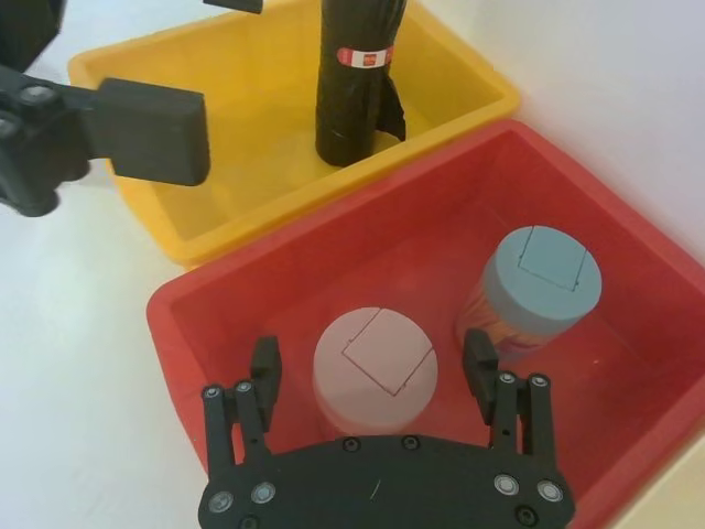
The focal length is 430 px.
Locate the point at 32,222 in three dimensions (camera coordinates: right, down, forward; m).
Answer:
(-0.213, -0.028, 0.284)

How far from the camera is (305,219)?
0.715ft

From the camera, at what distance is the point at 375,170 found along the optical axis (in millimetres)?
237

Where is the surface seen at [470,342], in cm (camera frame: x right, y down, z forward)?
(4.5, 3.0, 16.9)

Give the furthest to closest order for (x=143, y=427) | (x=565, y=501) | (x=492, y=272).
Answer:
(x=143, y=427) > (x=492, y=272) > (x=565, y=501)

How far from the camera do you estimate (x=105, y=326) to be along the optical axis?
0.829ft

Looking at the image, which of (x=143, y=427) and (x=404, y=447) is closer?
(x=404, y=447)

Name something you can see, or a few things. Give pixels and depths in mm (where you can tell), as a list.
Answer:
- red-and-white label band (367, 58)
- red bin (331, 214): 221 mm
- grey-blue-lidded canister (543, 274): 194 mm
- pink-lidded canister (375, 369): 167 mm

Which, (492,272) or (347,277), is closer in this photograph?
(492,272)

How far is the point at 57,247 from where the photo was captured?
27.6cm

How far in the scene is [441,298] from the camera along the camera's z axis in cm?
27.5

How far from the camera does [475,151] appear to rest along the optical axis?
0.257 metres

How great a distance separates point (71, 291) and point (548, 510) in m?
0.276

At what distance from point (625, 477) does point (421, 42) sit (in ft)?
0.968

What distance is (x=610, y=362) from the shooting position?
10.06 inches

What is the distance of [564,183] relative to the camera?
24.8 centimetres

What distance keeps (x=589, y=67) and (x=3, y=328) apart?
370 millimetres

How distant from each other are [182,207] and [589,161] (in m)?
0.268
